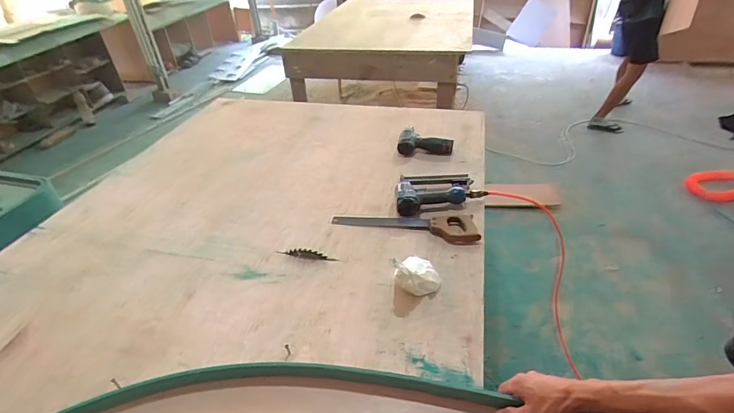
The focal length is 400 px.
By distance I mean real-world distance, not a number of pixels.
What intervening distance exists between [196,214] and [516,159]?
215.4cm

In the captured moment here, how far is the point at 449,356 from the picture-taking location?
73.2cm

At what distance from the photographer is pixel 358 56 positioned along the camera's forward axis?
2326 mm

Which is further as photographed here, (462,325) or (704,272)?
(704,272)

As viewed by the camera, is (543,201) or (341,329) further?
(543,201)

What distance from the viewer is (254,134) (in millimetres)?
1578

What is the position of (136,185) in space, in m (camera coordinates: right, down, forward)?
(-0.735, -0.068, 1.288)

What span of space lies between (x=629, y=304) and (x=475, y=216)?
3.823 ft

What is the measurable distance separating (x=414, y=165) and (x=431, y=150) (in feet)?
0.41

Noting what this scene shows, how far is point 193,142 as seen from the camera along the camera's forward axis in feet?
4.84

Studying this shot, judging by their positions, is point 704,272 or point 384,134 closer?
point 384,134

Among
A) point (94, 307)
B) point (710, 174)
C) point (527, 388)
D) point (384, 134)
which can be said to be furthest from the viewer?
point (710, 174)

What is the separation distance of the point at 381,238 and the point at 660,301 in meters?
1.46

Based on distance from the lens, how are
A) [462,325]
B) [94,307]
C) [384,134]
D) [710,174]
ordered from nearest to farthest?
[462,325]
[94,307]
[384,134]
[710,174]

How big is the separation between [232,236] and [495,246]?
1.40m

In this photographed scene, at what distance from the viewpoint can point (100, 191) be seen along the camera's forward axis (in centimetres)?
128.4

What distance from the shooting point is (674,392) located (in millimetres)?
444

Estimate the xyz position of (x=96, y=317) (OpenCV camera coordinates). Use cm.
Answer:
(-56.6, 23.1, 84.7)

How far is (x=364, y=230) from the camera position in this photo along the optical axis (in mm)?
1033

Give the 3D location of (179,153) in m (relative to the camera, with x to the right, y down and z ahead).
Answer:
(-0.665, -0.189, 1.426)

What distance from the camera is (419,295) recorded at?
0.84m

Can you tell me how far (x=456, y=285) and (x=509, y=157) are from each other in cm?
202.7

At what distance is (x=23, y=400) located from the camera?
2.334 ft
